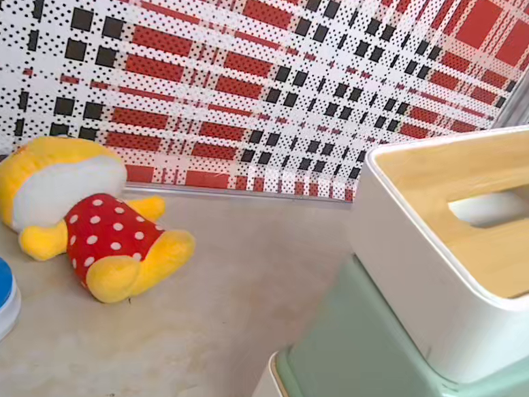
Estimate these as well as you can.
Grasp planning: width of the yellow plush toy? Use inches. 4.1 inches
Estimate the distance from the camera to the yellow plush toy. Use inches. 16.8 inches
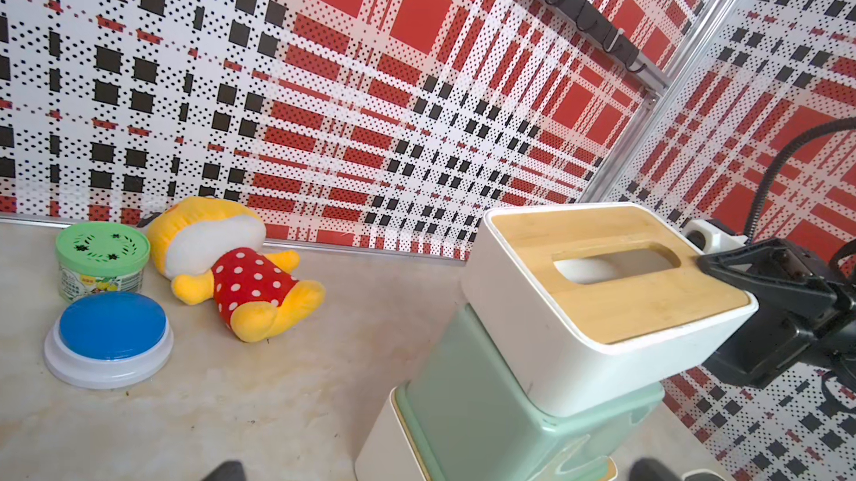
Estimate the distance from the camera to the blue disc. Use inches. 13.1 inches
